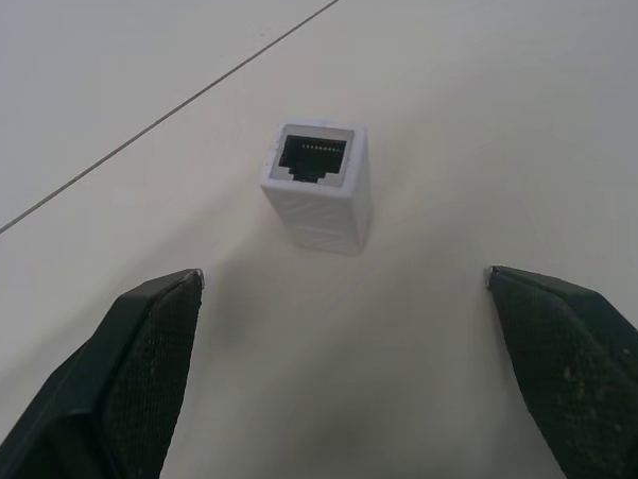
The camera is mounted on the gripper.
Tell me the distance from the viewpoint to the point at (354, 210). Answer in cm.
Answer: 9.3 centimeters or so.
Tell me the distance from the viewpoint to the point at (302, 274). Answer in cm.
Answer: 11.2 centimeters or so.
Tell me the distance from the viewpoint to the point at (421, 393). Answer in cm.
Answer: 9.4 centimeters or so.
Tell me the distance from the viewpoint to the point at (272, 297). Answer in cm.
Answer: 11.0 centimeters or so.
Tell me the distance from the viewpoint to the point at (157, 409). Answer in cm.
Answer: 7.1 centimeters or so.
